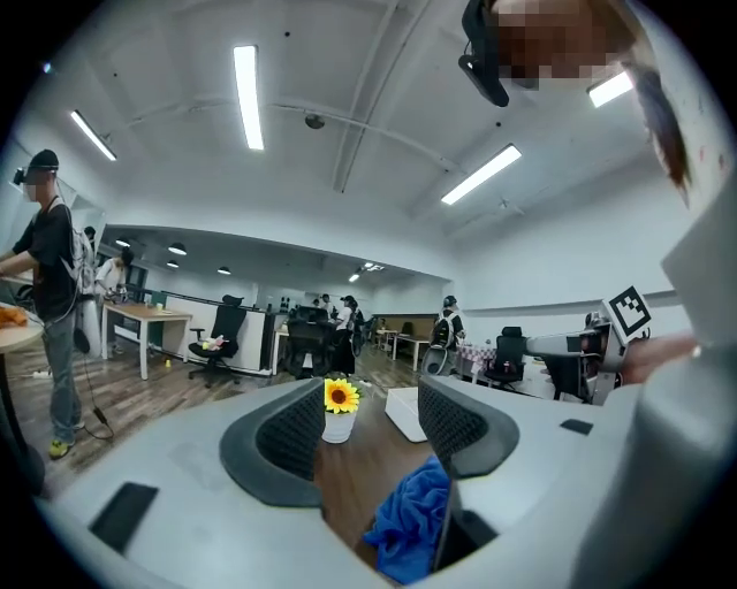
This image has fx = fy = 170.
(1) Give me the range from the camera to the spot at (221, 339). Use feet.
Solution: 5.9
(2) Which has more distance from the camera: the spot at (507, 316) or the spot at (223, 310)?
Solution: spot at (507, 316)
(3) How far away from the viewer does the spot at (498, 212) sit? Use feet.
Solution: 7.8
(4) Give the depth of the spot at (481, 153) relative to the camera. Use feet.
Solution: 5.5
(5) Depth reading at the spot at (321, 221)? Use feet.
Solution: 9.0
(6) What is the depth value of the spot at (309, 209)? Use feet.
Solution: 8.8
